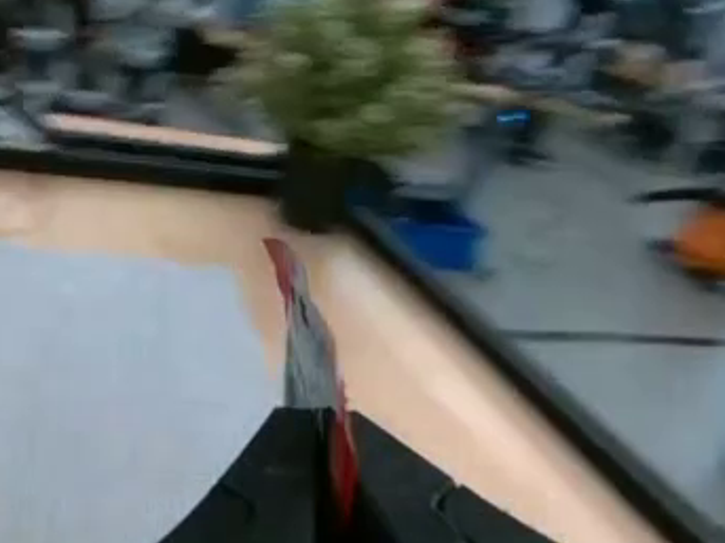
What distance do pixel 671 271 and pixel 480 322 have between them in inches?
137.37

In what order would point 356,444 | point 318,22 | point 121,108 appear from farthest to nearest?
point 121,108 → point 318,22 → point 356,444

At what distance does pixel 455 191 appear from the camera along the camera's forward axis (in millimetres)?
3197

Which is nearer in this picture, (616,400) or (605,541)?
(605,541)

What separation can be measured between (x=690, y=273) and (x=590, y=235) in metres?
0.51

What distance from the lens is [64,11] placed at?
75.71 inches

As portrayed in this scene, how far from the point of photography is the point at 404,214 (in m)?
2.79

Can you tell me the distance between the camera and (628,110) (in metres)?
4.46

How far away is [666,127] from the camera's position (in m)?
4.49

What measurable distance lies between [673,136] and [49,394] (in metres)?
4.71

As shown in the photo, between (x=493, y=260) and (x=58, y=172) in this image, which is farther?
(x=493, y=260)

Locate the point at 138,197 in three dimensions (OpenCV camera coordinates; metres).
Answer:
(-0.199, -0.066, 0.590)

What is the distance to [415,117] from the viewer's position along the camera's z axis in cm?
55.2

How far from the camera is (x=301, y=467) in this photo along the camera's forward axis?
78 millimetres

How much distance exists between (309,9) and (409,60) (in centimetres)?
8.8

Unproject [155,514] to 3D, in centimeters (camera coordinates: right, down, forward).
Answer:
(-8.9, 10.5, 28.0)

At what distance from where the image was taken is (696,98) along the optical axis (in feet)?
14.51
